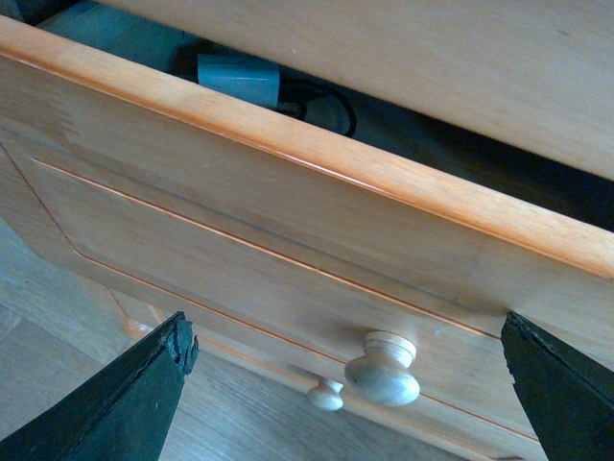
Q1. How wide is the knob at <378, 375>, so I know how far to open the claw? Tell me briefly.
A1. Maybe 20 mm.

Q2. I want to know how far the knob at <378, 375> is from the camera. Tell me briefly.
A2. Approximately 114 mm.

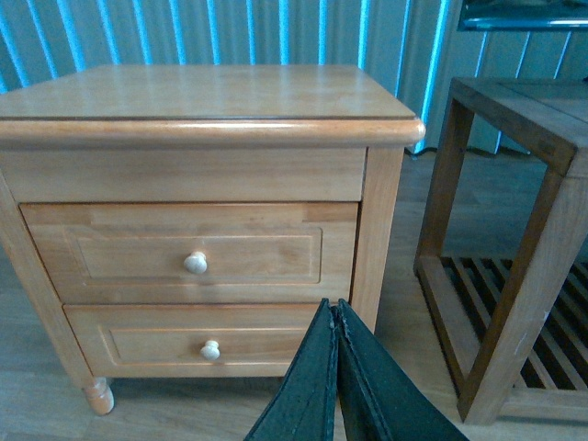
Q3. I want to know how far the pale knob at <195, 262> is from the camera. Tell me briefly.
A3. Approximately 414 mm.

